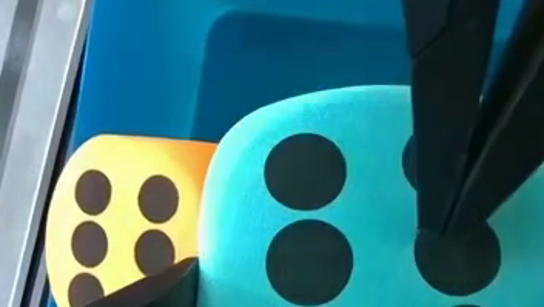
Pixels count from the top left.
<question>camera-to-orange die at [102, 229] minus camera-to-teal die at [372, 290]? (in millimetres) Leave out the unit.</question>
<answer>97</answer>
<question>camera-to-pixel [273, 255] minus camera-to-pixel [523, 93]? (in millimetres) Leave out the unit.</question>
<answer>31</answer>
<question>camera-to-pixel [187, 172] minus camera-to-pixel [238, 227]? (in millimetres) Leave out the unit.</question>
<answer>77</answer>
